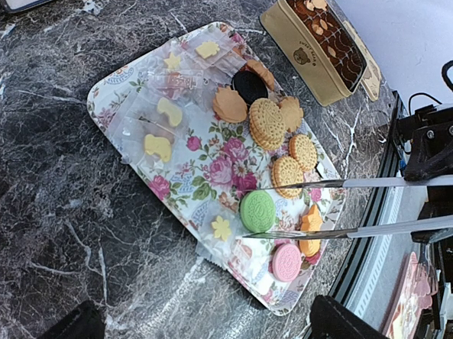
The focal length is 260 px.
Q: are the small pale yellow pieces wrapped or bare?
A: In clear wrappers
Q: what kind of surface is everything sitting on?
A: Dark marble-look surface with pale veins
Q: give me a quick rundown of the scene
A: A floral-patterned tray sits at an angle on a dark veined surface, holding assorted cookies and some small pale yellow pieces in clear wrappers. Thin gripper fingers reach in from the right, close to a green round cookie. A rectangular tin with a brown inside is at the top right.
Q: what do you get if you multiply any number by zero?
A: Any number multiplied by zero gives zero.
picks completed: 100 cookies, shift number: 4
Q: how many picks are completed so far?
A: 100 cookies
Q: The green cookie at column 258, row 211 — left of the gripper or not?
A: no
